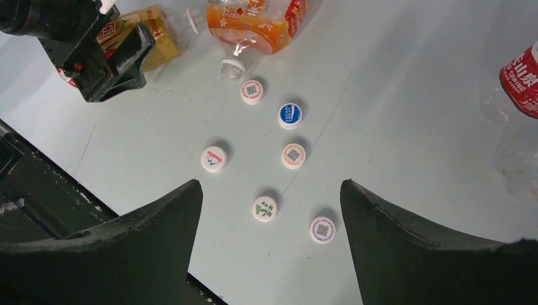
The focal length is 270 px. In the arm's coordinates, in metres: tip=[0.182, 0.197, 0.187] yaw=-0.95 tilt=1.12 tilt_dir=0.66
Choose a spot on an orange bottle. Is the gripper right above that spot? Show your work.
Orange bottle: pixel (254, 25)
Spot straight below the gripper: (285, 202)
Offset right in the image: about -0.031 m
Offset up in the image: about 0.208 m
Image right, in the arm's axes = (cos(yaw), sin(yaw)) = (cos(-0.95), sin(-0.95)) = (0.582, -0.813)
Image up, in the arm's axes = (-sin(yaw), cos(yaw)) = (0.813, 0.582)
Move = offset right * image right + offset up * image up = -0.031 * (0.582, -0.813) + 0.208 * (0.813, 0.582) = (0.151, 0.146) m
New position = tip + move = (0.182, 0.197) + (0.151, 0.146) = (0.333, 0.343) m
Distance to move = sqrt(0.151^2 + 0.146^2) = 0.210 m
Lined up (within 0.02 m)? 0.210 >= 0.02, so no
